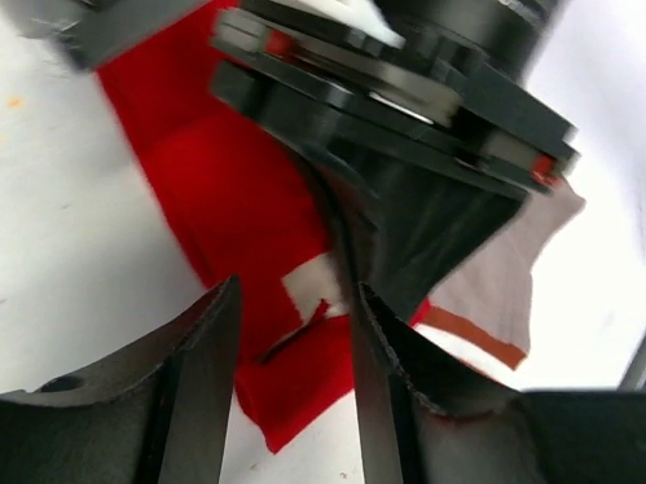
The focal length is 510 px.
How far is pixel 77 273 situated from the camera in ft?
0.556

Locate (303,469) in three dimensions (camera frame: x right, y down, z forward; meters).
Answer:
(-0.008, 0.093, 0.208)

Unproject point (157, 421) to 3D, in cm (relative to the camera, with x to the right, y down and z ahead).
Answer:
(-2.4, 2.6, 7.2)

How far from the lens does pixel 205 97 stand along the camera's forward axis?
0.194 metres

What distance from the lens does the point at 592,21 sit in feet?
1.306

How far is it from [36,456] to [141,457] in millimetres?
21

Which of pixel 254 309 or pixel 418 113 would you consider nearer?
pixel 418 113

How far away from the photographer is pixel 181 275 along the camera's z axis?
19.0 centimetres

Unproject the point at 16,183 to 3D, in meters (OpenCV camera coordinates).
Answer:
(-0.101, -0.019, 0.163)

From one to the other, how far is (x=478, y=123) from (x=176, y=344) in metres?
0.095

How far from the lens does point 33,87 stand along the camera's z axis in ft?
0.552

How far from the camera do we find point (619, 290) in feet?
1.206

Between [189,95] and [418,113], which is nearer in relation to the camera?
[418,113]

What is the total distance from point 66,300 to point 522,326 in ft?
0.743

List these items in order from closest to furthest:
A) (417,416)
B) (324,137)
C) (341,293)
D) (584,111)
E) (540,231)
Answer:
(417,416) → (324,137) → (341,293) → (540,231) → (584,111)

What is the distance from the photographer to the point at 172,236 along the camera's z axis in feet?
0.623

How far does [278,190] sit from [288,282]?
0.037m

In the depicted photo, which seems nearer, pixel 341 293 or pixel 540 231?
pixel 341 293

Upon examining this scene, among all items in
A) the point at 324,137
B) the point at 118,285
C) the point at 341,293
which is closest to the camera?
the point at 324,137

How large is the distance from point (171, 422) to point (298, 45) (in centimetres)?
8.9

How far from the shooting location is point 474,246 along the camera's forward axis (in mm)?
182

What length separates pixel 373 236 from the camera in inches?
5.99

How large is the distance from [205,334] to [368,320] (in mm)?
35
